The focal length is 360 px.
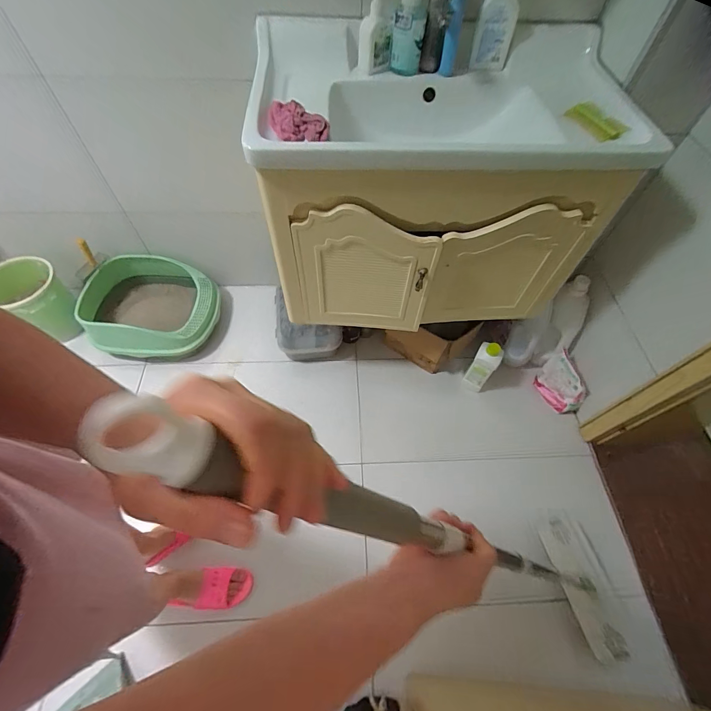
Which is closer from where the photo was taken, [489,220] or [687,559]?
[489,220]

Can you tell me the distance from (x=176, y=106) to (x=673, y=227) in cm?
140.4

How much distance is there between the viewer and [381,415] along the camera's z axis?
1392mm

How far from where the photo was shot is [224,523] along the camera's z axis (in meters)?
0.16

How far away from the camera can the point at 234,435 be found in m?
0.16

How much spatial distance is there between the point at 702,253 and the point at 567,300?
0.34m

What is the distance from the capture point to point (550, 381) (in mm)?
1273

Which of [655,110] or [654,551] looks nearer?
[655,110]

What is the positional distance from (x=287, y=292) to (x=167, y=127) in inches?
24.00

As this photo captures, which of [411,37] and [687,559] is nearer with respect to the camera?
[411,37]

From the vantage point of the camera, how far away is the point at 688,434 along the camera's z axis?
3.699ft

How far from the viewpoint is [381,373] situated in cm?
142.1

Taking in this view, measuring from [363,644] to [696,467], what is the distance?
1366 millimetres

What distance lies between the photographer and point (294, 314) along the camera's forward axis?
1.07 meters

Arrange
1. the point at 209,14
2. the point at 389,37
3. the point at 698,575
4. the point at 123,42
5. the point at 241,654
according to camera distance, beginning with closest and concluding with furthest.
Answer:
1. the point at 241,654
2. the point at 389,37
3. the point at 209,14
4. the point at 123,42
5. the point at 698,575

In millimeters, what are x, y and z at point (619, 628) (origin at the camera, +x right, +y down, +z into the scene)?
(681, 704, 923)

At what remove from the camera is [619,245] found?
3.441ft

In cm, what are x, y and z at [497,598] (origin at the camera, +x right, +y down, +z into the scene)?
(40.9, 70.1, 103.4)

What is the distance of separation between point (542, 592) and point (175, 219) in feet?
5.56

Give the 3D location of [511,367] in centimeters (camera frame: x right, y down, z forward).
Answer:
(58.8, 4.5, 134.2)

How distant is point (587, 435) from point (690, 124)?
2.932 feet

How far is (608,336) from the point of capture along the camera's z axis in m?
1.19

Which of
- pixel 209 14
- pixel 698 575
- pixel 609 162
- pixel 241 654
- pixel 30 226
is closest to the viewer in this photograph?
pixel 241 654
